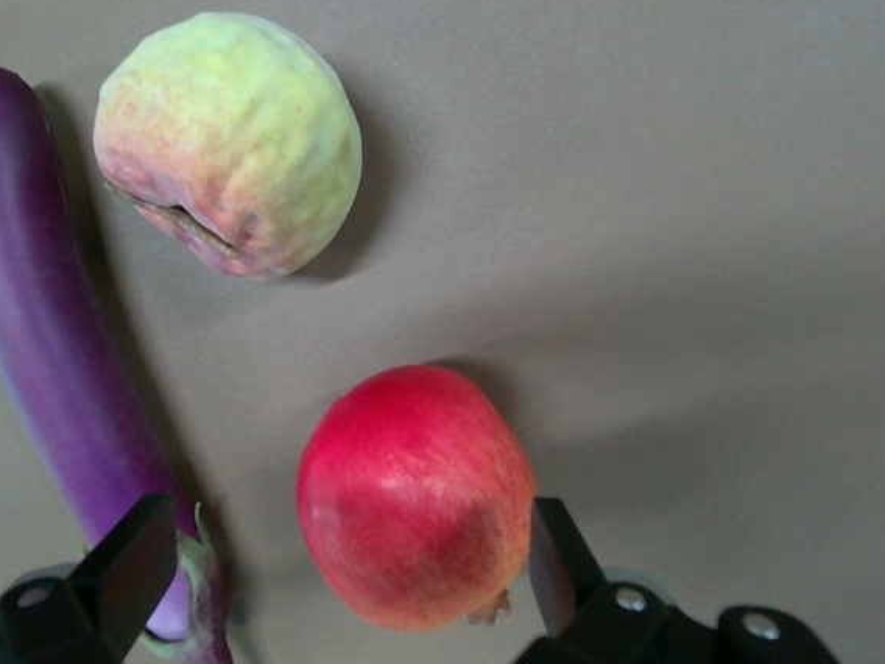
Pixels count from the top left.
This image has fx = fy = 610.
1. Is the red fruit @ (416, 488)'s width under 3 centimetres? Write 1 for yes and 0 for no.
0
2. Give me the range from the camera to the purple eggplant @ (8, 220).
From the viewpoint of this photo, the purple eggplant @ (8, 220) is 20.5 centimetres away.
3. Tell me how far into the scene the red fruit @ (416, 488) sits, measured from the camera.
Along the camera's viewing axis, the red fruit @ (416, 488) is 15.8 centimetres out.
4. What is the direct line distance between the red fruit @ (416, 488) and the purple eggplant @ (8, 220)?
Going straight from the red fruit @ (416, 488) to the purple eggplant @ (8, 220) covers 16.5 centimetres.
